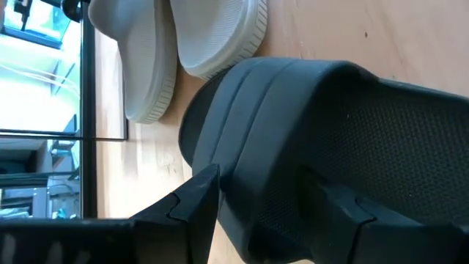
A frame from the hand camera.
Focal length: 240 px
- For the next grasp on the black slide at (334,142), shift left or shift right?
= right
- Still short of the black slide at (334,142) after the jaws advance 2 cm straight ahead? (yes/no)
= No
- From the end effector's own viewpoint, up or down to point at the black slide at (334,142)?
= up
